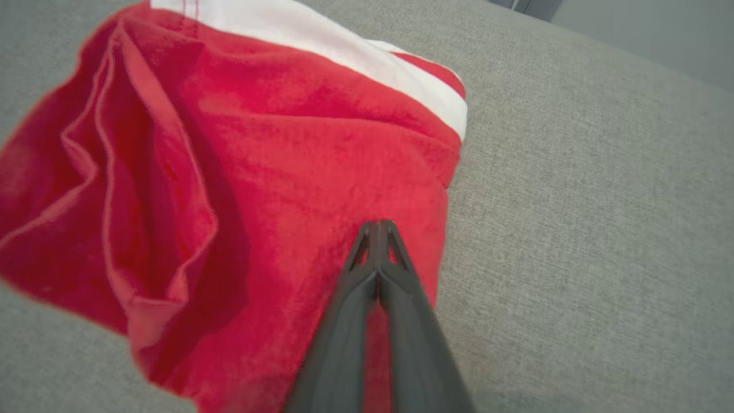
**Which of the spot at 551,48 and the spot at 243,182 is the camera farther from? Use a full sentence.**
Given the spot at 551,48 and the spot at 243,182, the farther one from the lens is the spot at 551,48.

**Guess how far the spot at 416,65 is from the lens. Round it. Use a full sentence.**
From the lens, the spot at 416,65 is about 14 centimetres away.

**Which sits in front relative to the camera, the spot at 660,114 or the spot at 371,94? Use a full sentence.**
Comparing how far the spot at 660,114 and the spot at 371,94 are from the camera, the nearer is the spot at 371,94.

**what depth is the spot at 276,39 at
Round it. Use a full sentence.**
Seen from the camera, the spot at 276,39 lies at a depth of 13 centimetres.

